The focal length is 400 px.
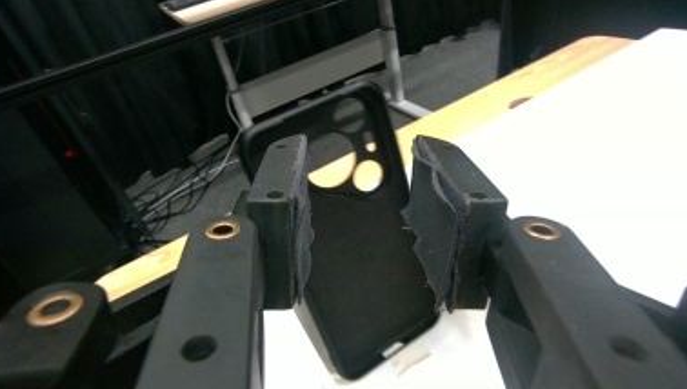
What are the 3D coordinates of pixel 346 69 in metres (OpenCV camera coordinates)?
(0.012, -0.584, 1.835)

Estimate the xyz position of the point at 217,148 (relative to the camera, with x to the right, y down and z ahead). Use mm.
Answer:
(-675, -248, 2085)

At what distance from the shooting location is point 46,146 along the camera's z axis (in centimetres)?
111.9

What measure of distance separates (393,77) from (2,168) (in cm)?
150.7

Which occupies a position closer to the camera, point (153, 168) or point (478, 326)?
point (478, 326)

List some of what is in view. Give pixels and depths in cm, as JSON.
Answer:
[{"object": "case", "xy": [358, 268], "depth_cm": 22.3}]

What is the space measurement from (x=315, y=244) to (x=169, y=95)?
1.93 m

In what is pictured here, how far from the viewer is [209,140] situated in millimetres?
2086

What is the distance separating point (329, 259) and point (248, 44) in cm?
176.4

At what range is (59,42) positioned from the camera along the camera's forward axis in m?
1.55

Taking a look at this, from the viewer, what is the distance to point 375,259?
22.7cm

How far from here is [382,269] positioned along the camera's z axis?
231mm

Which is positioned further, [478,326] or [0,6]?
[0,6]

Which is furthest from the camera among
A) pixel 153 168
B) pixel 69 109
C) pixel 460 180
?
pixel 153 168

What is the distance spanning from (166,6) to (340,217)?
1406 millimetres

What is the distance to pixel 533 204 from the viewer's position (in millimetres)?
341

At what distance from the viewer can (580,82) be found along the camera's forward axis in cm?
49.4

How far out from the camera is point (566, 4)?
1309 mm
